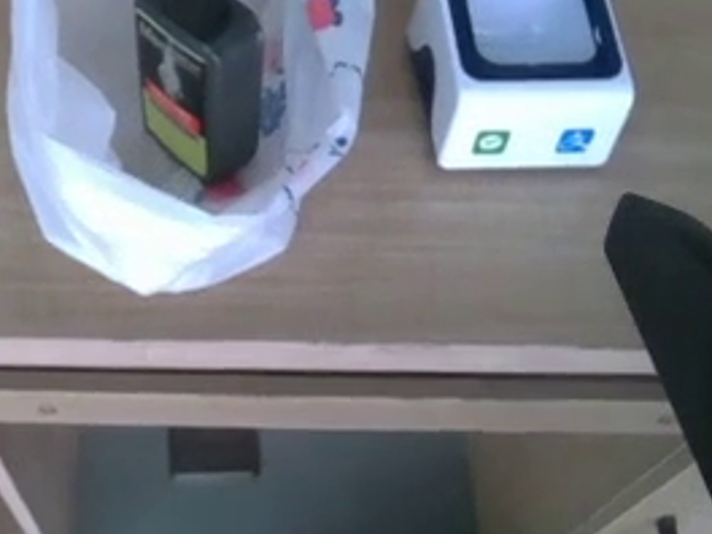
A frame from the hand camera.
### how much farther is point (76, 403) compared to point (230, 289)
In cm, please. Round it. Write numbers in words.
Seven centimetres.

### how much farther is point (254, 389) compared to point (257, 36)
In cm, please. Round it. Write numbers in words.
Ten centimetres.

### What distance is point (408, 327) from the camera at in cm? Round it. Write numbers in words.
Forty-five centimetres.

